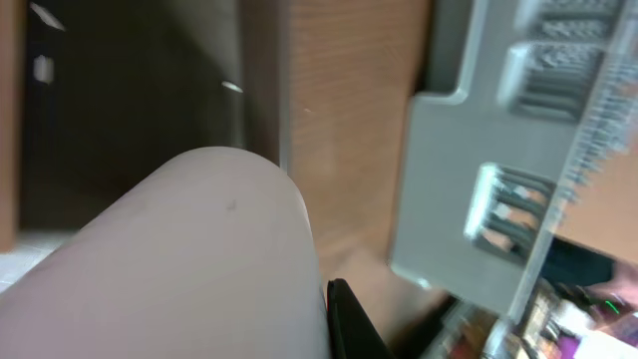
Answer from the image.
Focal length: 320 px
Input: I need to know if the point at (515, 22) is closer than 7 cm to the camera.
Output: no
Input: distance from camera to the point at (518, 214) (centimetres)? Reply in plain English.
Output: The point at (518, 214) sits 21.1 cm from the camera.
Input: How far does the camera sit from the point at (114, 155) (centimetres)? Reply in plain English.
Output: The z-distance from the camera to the point at (114, 155) is 10.6 cm.
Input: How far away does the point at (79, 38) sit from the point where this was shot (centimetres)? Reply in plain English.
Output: From the lens, the point at (79, 38) is about 9.0 cm away.
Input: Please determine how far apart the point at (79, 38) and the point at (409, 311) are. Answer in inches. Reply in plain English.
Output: The distance of the point at (79, 38) from the point at (409, 311) is about 15.1 in.
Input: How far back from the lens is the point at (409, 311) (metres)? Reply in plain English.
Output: From where the picture was taken, the point at (409, 311) is about 0.374 m away.
